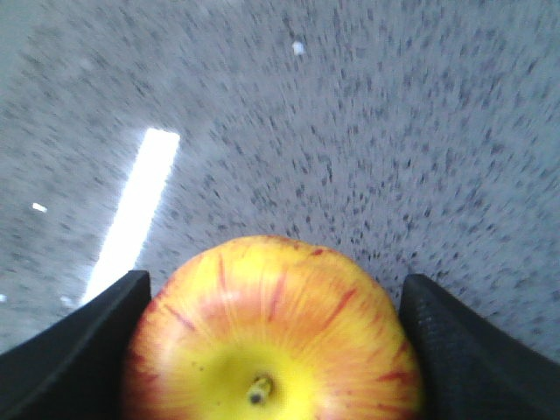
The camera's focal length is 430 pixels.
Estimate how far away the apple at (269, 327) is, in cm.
9.1
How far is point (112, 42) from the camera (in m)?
0.202
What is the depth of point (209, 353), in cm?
8.5
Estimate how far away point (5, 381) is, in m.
0.067
